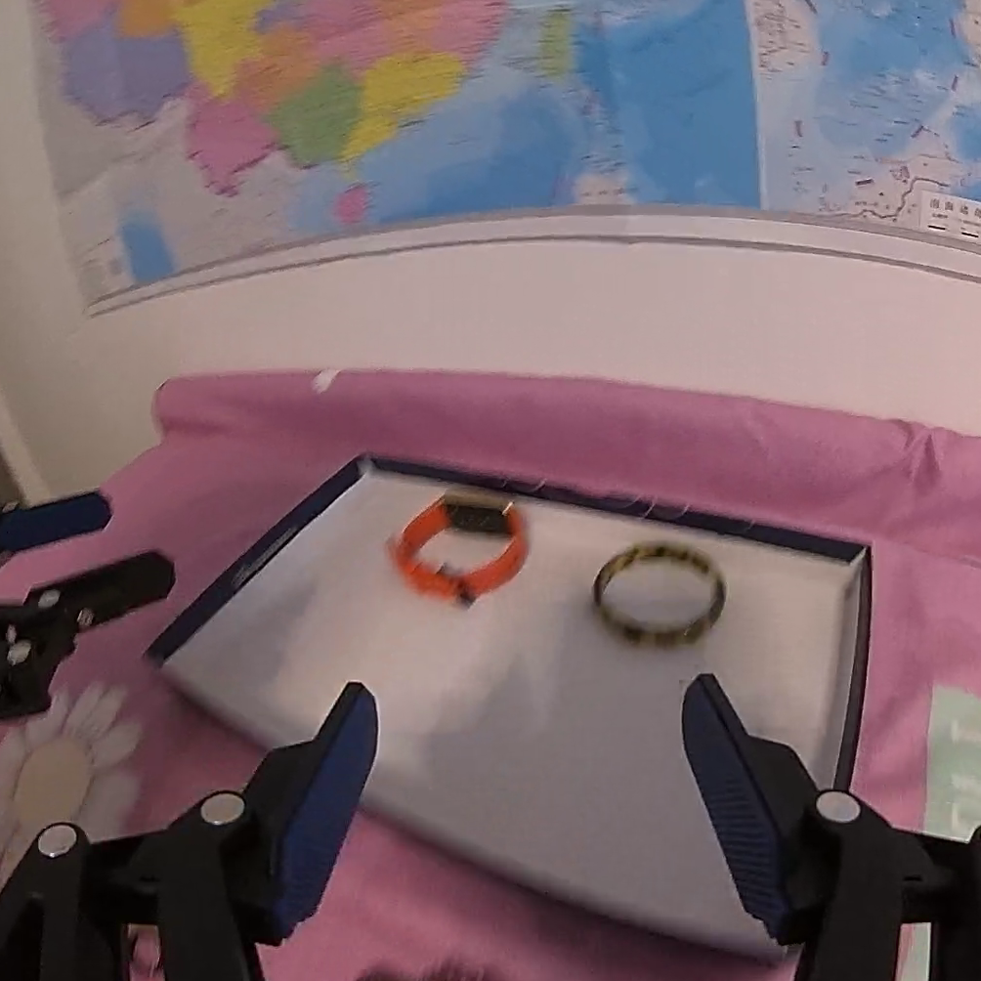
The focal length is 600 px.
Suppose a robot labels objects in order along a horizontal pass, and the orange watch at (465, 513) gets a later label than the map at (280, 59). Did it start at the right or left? left
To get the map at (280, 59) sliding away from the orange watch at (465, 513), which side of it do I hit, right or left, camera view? right
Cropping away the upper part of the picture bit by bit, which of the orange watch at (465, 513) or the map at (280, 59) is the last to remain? the orange watch
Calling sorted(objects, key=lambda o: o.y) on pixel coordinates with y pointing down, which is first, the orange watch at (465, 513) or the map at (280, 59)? the map
